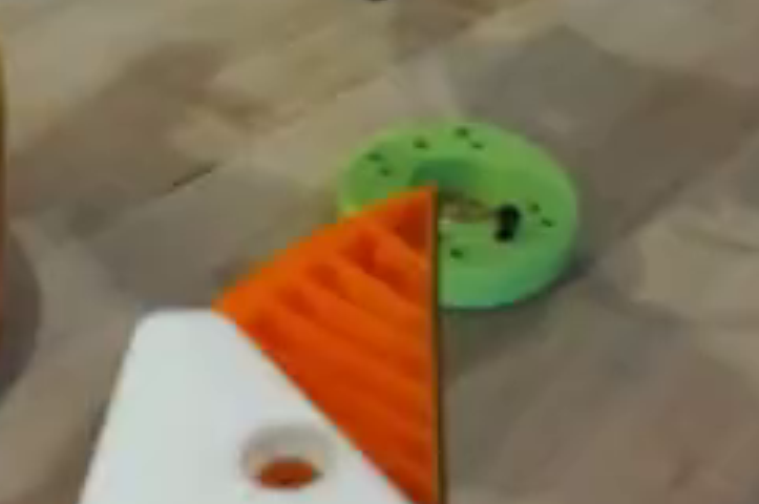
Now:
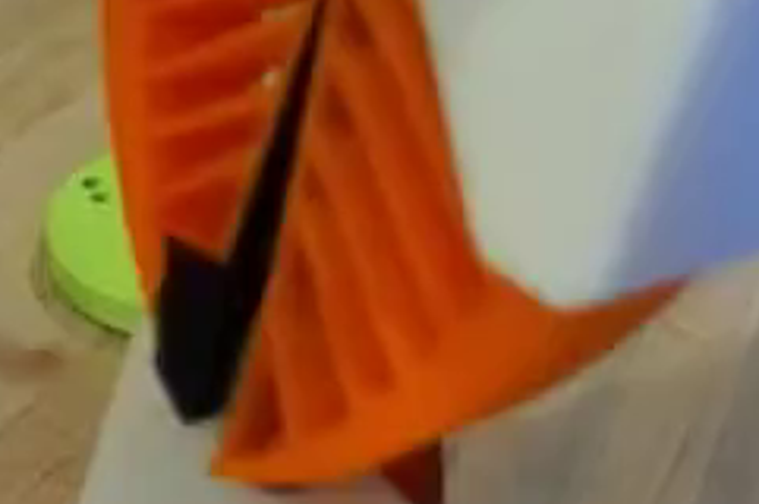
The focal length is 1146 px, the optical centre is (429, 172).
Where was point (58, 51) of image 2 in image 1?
[364, 35]
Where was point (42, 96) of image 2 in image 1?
[345, 73]
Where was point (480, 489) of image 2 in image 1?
out of view
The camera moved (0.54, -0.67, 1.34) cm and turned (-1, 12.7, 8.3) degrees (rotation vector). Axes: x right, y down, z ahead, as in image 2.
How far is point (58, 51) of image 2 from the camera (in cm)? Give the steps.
In image 1: (364, 35)
Lens distortion: small
Without the rotation = (364, 35) rotated by (1, -12.7, -8.3) degrees = (80, 39)
Parallax in x = 80 - 58 = 22 px
Pixels from centre = 80 - 429 = -349 px
Depth = (focal length * move right - pixels from centre * move ahead) / parallax = (1146 * 0.54 - (-349) * 1.34) / 22 = (618.84 - (-467.66)) / 22 = 1086.5 / 22 = 49.4 cm
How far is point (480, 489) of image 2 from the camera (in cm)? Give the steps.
In image 1: out of view, so can't triangulate
Depth ≈ 34.5 cm
